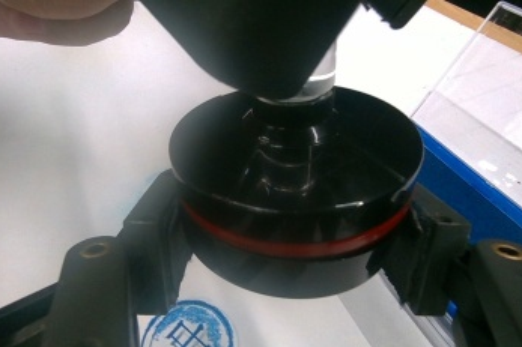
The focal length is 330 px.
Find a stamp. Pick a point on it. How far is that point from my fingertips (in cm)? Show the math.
Where the fingertips would meet: at (279, 199), depth ≈ 11.2 cm
Stamp: at (188, 334), depth ≈ 14.7 cm
Forward = object depth - fingertip depth = 14.7 - 11.2 = 3.5 cm
Right of the fingertips ≈ -3.8 cm
Down from the fingertips ≈ 6.3 cm
Distance = sqrt(forward^2 + right^2 + down^2) = sqrt(3.5^2 + (-3.8)^2 + 6.3^2) = 8.1 cm
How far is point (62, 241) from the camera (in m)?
0.174
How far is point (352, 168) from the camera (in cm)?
6.9
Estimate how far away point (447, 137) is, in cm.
24.9
